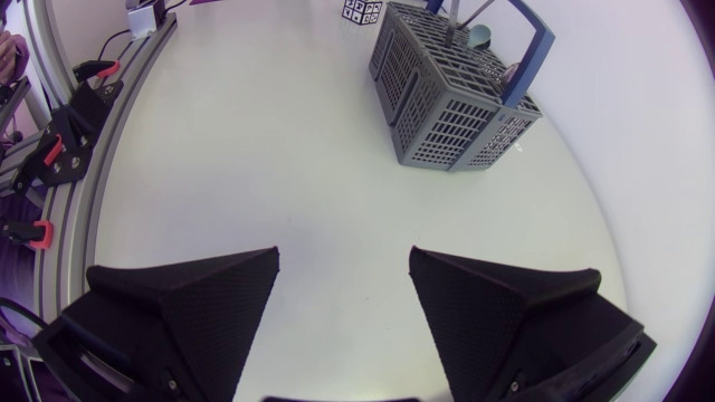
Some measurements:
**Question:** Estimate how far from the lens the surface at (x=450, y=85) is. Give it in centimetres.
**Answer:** 19

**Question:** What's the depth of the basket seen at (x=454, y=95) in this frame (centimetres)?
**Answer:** 19

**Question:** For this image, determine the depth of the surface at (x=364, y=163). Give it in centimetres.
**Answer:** 28

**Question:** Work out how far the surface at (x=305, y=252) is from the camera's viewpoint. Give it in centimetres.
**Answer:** 21

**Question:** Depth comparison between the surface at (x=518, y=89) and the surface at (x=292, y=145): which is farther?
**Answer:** surface at (x=292, y=145)

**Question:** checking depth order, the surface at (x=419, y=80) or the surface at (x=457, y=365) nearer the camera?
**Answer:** surface at (x=457, y=365)

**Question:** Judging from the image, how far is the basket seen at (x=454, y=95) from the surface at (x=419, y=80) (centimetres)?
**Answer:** 5

